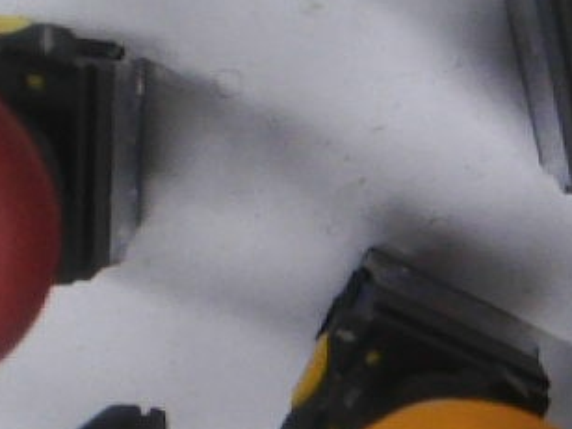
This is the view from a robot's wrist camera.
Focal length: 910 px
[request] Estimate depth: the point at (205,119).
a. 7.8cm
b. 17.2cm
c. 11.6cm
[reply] b.
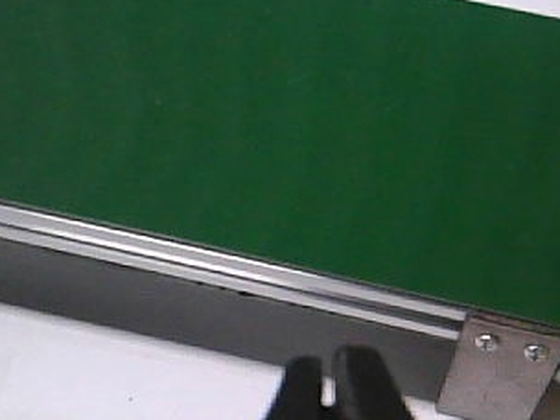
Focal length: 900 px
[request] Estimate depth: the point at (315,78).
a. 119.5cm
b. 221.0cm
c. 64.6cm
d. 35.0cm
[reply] d.
